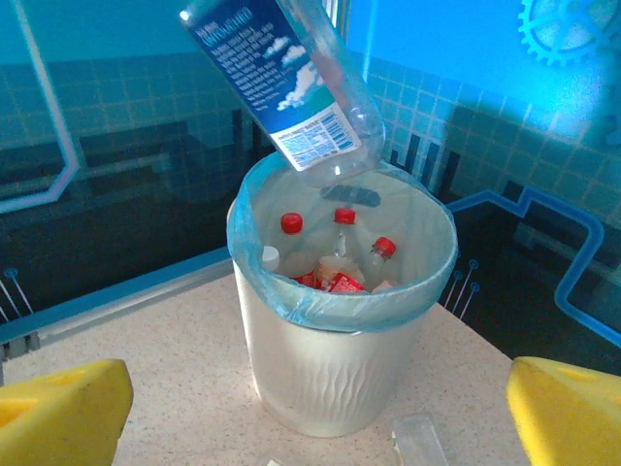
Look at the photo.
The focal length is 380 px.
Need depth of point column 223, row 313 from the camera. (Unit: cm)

70 cm.

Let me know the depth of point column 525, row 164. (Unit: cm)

54 cm.

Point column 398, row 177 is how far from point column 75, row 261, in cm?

59 cm.

